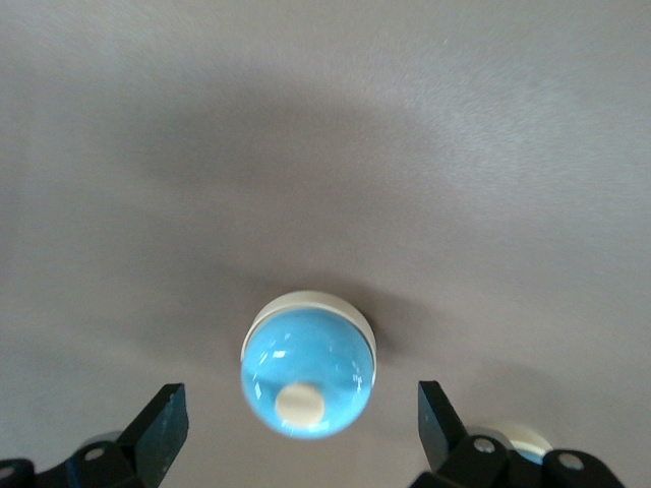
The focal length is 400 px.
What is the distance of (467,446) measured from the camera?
104 millimetres

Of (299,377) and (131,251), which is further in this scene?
(131,251)

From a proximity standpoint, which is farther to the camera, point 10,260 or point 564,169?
point 10,260

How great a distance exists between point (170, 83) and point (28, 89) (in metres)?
0.06

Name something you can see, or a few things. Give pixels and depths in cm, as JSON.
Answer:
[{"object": "white button", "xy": [301, 402], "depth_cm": 15.0}]

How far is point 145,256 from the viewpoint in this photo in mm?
184

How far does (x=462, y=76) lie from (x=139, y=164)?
0.14 metres

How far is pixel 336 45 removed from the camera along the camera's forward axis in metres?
0.15

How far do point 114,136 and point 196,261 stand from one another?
65mm

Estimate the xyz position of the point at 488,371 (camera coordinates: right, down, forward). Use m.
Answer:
(0.076, 0.060, 0.186)

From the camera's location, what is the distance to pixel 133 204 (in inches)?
7.00

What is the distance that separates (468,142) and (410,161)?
0.079 feet

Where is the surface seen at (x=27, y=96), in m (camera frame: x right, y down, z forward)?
(-0.129, -0.065, 0.168)

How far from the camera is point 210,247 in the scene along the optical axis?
0.18 metres

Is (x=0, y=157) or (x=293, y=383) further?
(x=0, y=157)

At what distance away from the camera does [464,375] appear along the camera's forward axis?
18.8 cm

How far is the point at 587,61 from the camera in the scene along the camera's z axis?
5.78 inches

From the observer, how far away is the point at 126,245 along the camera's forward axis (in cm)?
18.3
